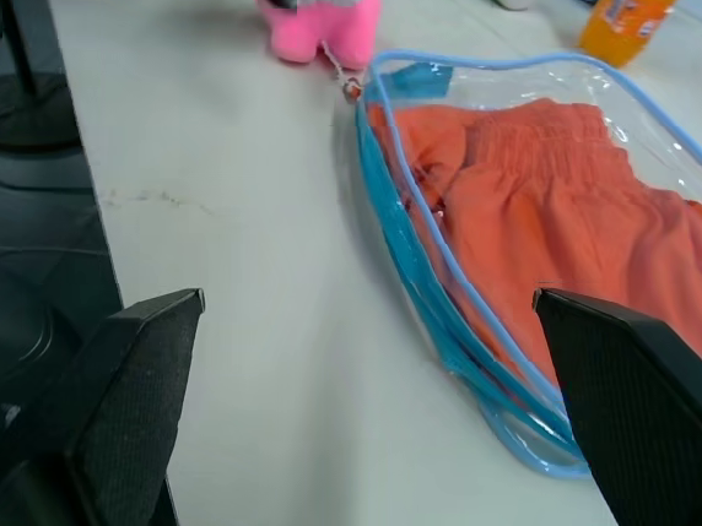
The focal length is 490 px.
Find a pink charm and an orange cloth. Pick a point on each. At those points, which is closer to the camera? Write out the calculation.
Pink charm: pixel (338, 0), depth ≈ 33.0 cm
Orange cloth: pixel (530, 193), depth ≈ 26.8 cm
Compare the depths: 26.8 < 33.0
Closer: orange cloth
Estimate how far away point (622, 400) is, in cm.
7.3
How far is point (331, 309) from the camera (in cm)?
22.6
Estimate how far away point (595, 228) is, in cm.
26.1
